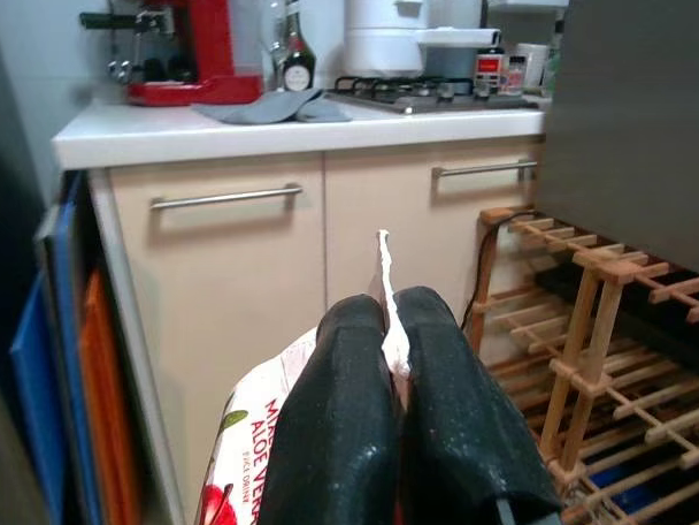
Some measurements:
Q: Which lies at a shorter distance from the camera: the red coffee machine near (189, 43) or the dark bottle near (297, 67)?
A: The red coffee machine
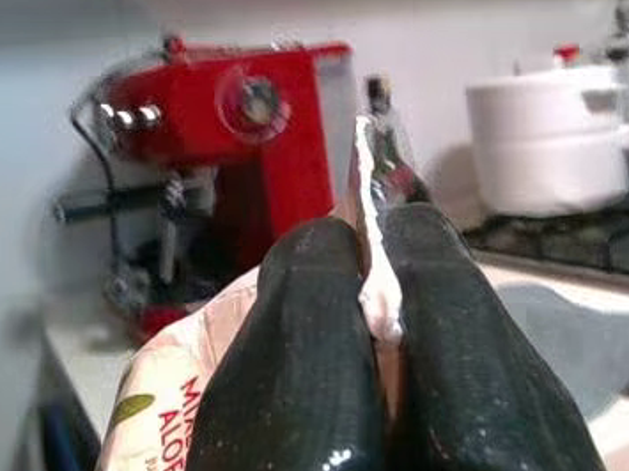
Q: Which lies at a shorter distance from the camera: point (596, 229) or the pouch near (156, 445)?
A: The pouch near (156, 445)
